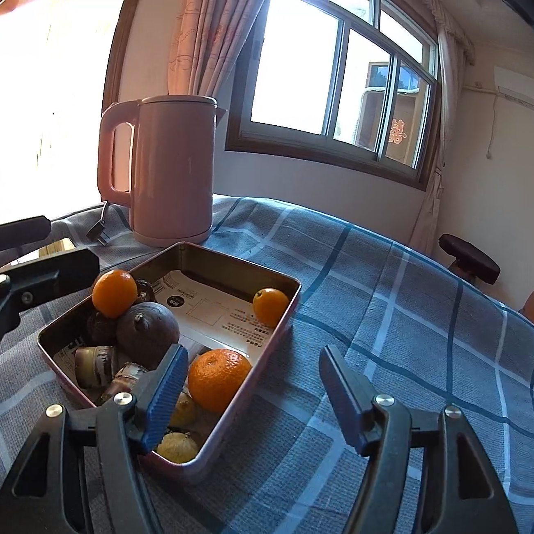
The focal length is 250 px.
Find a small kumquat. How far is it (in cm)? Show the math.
Position in the image: (270, 306)
Endpoints: (259, 322), (277, 289)
Size in the image = √((277 − 259)² + (322 − 289)²) = 38 px
Actual size ≈ 3.6 cm
Depth = focal length × actual size ÷ size in the image = 250 × 3.6 ÷ 38 = 23.7 cm
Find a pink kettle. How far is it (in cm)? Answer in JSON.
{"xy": [167, 173], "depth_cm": 32.4}
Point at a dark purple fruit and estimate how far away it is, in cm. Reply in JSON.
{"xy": [148, 333], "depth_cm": 16.9}
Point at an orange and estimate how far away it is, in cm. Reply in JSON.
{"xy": [114, 293], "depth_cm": 17.5}
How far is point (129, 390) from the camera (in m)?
0.135
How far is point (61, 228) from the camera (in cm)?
33.1
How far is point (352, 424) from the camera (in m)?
0.070
